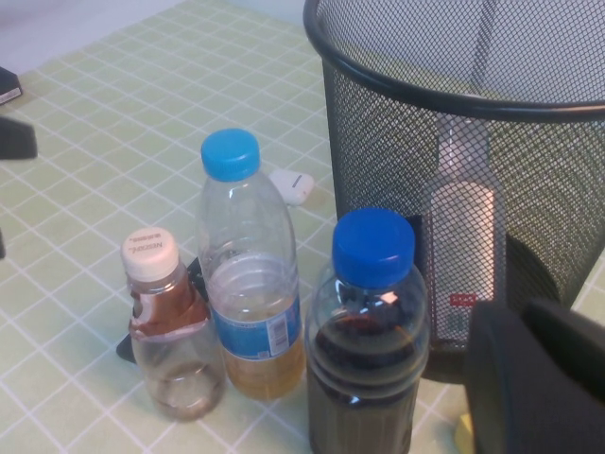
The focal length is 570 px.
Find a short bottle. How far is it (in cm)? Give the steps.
Location: (173, 331)
Opposite edges: (130, 333), (209, 313)
Span in pixels = √((209 − 130)² + (333 − 313)²) = 81 px
Actual span ≈ 5.1 cm
Depth = focal length × actual span / span in pixels = 570 × 5.1 / 81 = 35.9 cm
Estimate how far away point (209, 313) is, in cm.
38.9
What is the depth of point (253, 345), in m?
0.397
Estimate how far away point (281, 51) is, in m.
0.902
